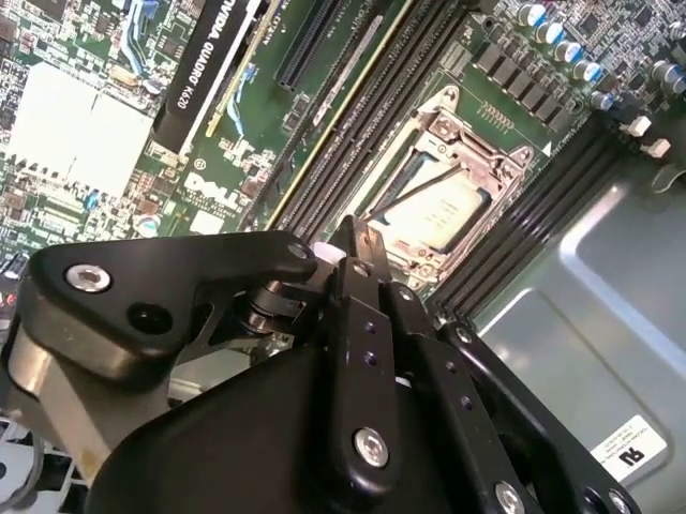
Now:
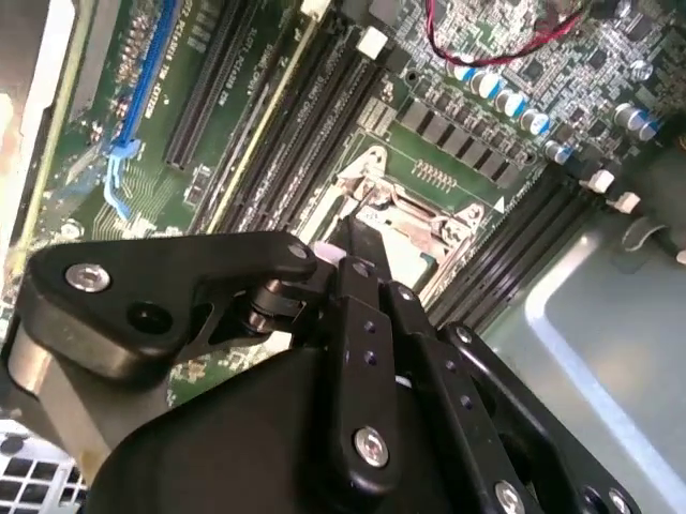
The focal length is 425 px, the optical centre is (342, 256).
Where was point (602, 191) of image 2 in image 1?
[640, 134]
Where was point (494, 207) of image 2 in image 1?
[542, 150]
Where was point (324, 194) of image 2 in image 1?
[402, 127]
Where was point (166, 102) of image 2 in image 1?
[283, 31]
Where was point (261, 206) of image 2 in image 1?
[348, 134]
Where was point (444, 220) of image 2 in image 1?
[500, 158]
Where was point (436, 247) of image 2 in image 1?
[492, 183]
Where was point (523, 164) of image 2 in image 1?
[571, 111]
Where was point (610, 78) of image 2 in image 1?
[652, 36]
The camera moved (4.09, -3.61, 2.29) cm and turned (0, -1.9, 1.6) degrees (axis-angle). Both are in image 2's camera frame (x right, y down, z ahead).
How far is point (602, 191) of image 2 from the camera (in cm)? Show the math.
Same point in image 1: (640, 134)
Lens distortion: small
Without the rotation = (640, 134) rotated by (0, 1.9, -1.6) degrees = (658, 122)
Parallax in y = 122 - 191 = -69 px
Pixels from centre = 122 - 256 = -134 px
Depth = (focal length * move down - pixels from centre * move ahead) / parallax = (425 * (-3.61) - (-134) * 2.29) / (-69) = (-1534.25 - (-306.86)) / (-69) = -1227.39 / (-69) = 17.8 cm
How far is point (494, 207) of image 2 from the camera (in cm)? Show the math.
Same point in image 1: (542, 150)
Lens distortion: small
Without the rotation = (542, 150) rotated by (0, 1.9, -1.6) degrees = (556, 142)
Parallax in y = 142 - 207 = -65 px
Pixels from centre = 142 - 256 = -114 px
Depth = (focal length * move down - pixels from centre * move ahead) / parallax = (425 * (-3.61) - (-114) * 2.29) / (-65) = (-1534.25 - (-261.06)) / (-65) = -1273.19 / (-65) = 19.6 cm
